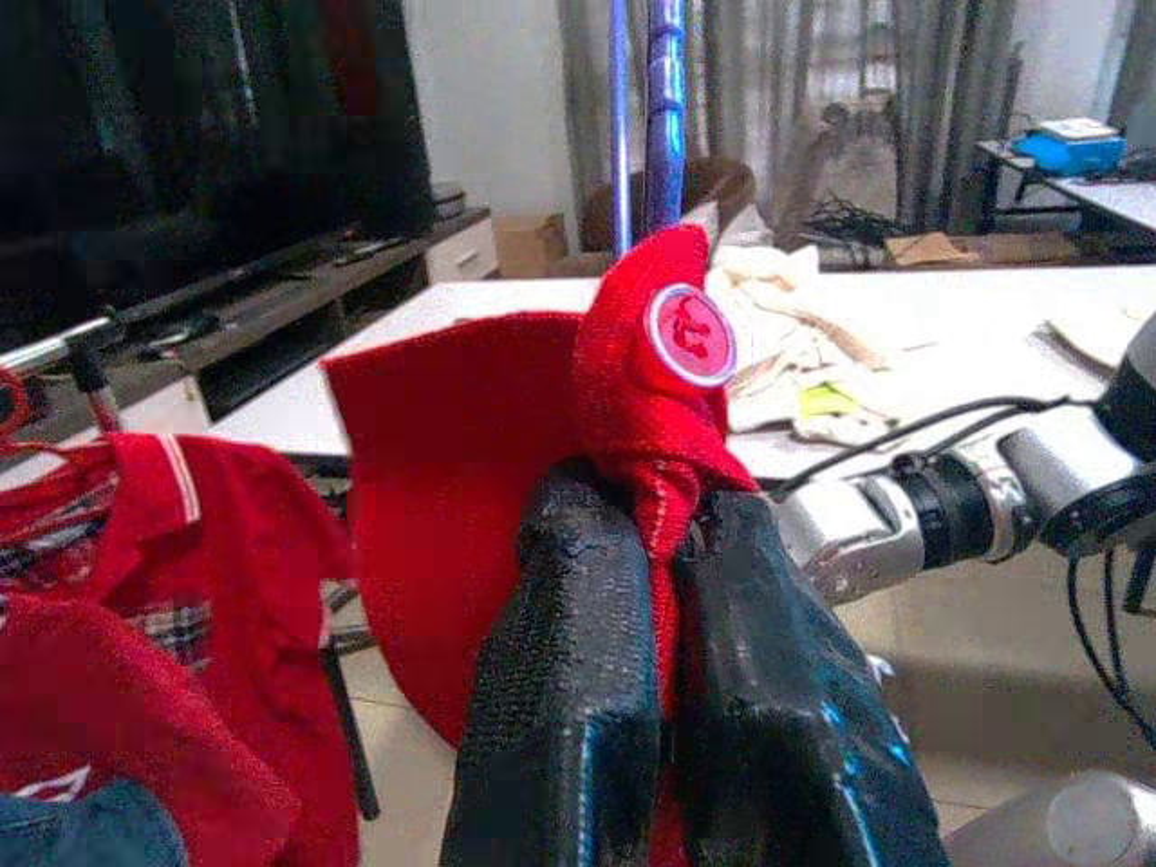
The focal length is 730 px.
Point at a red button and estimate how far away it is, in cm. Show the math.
Position in the image: (689, 329)
Edge pixels: (662, 292), (723, 383)
Size in pixels = sqrt((723 - 662)^2 + (383 - 292)^2) = 110 px
Actual size ≈ 1.2 cm
Distance from the camera = focal length * actual size / size in pixels = 730 * 1.2 / 110 = 8.0 cm
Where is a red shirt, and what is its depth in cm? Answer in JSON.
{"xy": [214, 551], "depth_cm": 66.2}
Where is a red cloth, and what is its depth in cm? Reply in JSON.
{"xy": [98, 705], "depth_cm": 51.2}
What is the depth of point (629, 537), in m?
0.070
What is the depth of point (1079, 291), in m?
1.004
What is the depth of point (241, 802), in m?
0.586
